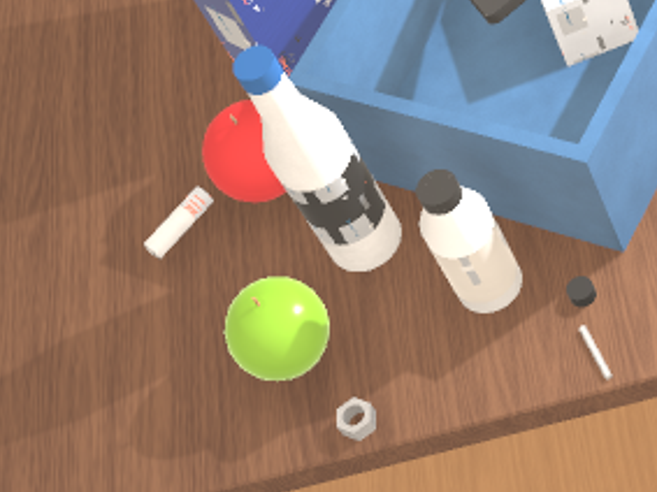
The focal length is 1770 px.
- the bottle at (319, 168) distance to camera (m): 1.27
- camera depth of the point at (481, 70) (m): 1.44
- the point at (398, 145) camera depth (m): 1.34
- depth reading for the point at (56, 235) (m): 1.51
- the point at (637, 73) observed depth (m): 1.24
- the point at (509, 112) camera range (m): 1.41
- the point at (358, 275) camera depth (m): 1.38
